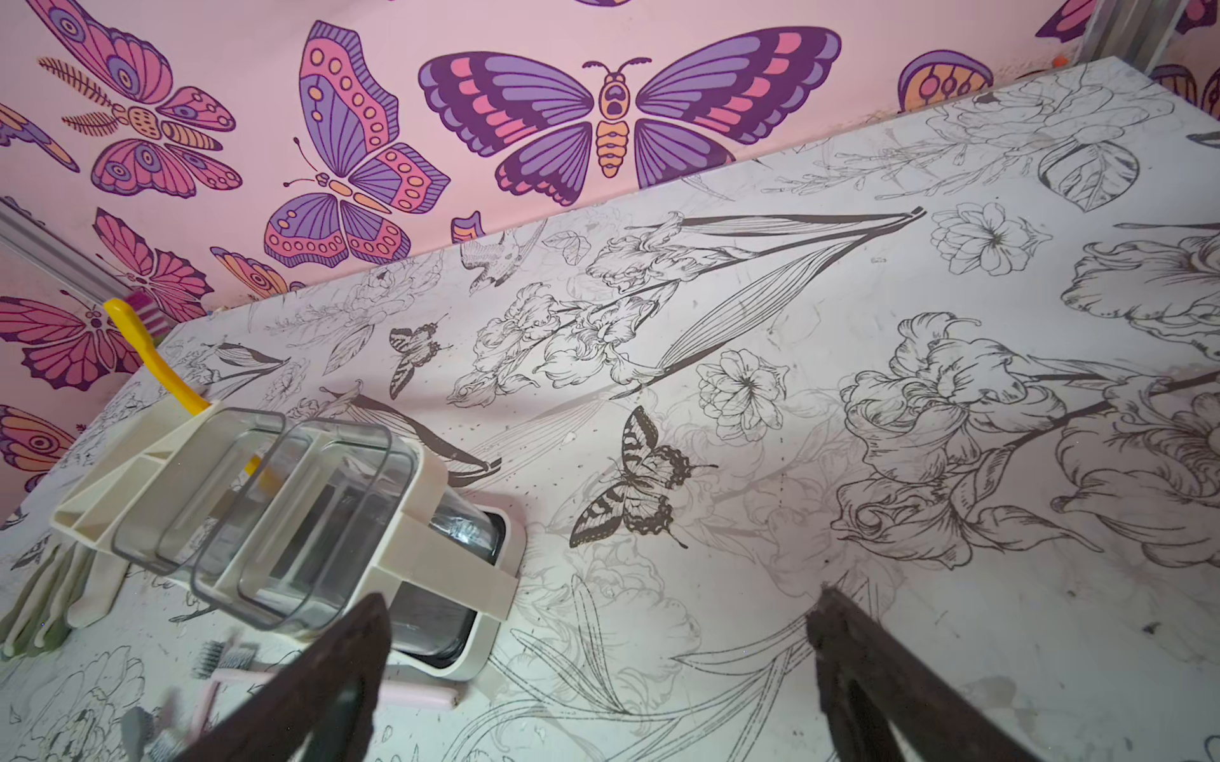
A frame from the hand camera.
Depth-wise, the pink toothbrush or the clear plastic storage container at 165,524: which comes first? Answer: the clear plastic storage container
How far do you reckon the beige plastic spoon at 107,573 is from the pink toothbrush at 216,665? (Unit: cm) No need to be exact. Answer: 18 cm
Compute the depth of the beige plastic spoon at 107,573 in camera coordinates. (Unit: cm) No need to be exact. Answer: 36 cm
